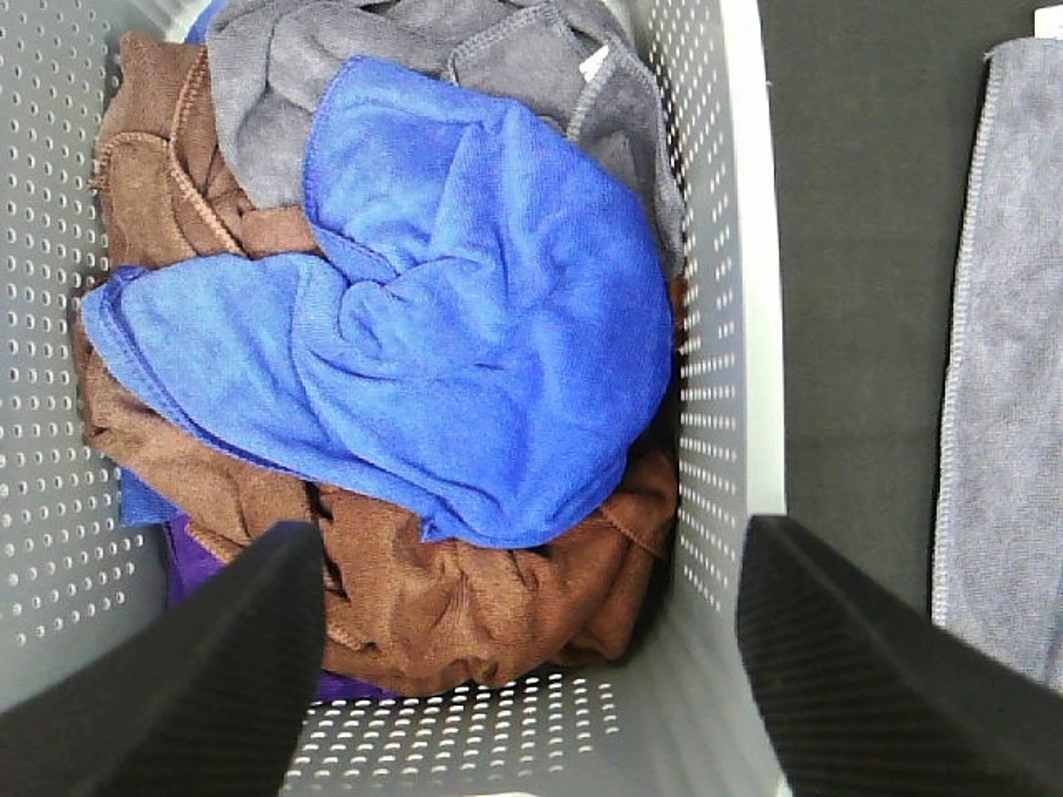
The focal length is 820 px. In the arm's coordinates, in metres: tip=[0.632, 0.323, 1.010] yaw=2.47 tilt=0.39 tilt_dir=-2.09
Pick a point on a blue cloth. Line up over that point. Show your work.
Blue cloth: at (462, 369)
Going straight down, the gripper lands at: (550, 449)
Error right in the image ≈ -0.037 m
Error up in the image ≈ 0.033 m
Image right, in the arm's axes = (cos(yaw), sin(yaw)) = (cos(2.47), sin(2.47)) = (-0.783, 0.622)
Image up, in the arm's axes = (-sin(yaw), cos(yaw)) = (-0.622, -0.783)
Move = error right * image right + error up * image up = -0.037 * (-0.783, 0.622) + 0.033 * (-0.622, -0.783) = (0.008, -0.049) m
Target = tip + move = (0.632, 0.323) + (0.008, -0.049) = (0.640, 0.274) m
Length of the move = sqrt(0.008^2 + (-0.049)^2) = 0.050 m
Lined up before moving (within 0.02 m)? 0.050 >= 0.02, so no
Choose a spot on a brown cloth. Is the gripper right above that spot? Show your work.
Brown cloth: at (426, 618)
Going straight down, the gripper lands at: (550, 449)
Error right in the image ≈ -0.048 m
Error up in the image ≈ -0.066 m
Image right, in the arm's axes = (cos(yaw), sin(yaw)) = (cos(2.47), sin(2.47)) = (-0.783, 0.622)
Image up, in the arm's axes = (-sin(yaw), cos(yaw)) = (-0.622, -0.783)
Move = error right * image right + error up * image up = -0.048 * (-0.783, 0.622) + (-0.066) * (-0.622, -0.783) = (0.079, 0.022) m
Target = tip + move = (0.632, 0.323) + (0.079, 0.022) = (0.711, 0.345) m
Length of the move = sqrt(0.079^2 + 0.022^2) = 0.082 m
Lined up (within 0.02 m)? 0.082 >= 0.02, so no
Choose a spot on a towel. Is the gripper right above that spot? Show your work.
Towel: at (278, 50)
Going straight down, the gripper lands at: (550, 449)
Error right in the image ≈ -0.111 m
Error up in the image ≈ 0.160 m
Image right, in the arm's axes = (cos(yaw), sin(yaw)) = (cos(2.47), sin(2.47)) = (-0.783, 0.622)
Image up, in the arm's axes = (-sin(yaw), cos(yaw)) = (-0.622, -0.783)
Move = error right * image right + error up * image up = -0.111 * (-0.783, 0.622) + 0.160 * (-0.622, -0.783) = (-0.013, -0.194) m
Target = tip + move = (0.632, 0.323) + (-0.013, -0.194) = (0.619, 0.129) m
Length of the move = sqrt((-0.013)^2 + (-0.194)^2) = 0.194 m
Lined up (within 0.02 m)? 0.194 >= 0.02, so no
